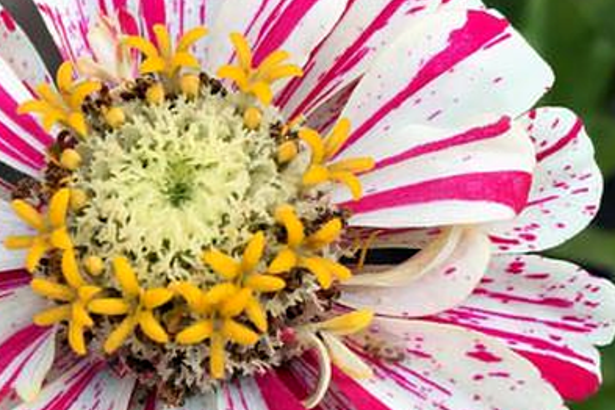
Q1. Looking at the ring of yellow stamens at (194, 197), how wide is it? Give it in cm. Digits only.
A1. 3.1

Q2. Where along the depth axis is the yellow star-shaped floret at (248, 276), counting from the camera? Give it in cm. Digits only.
A2. 15.7

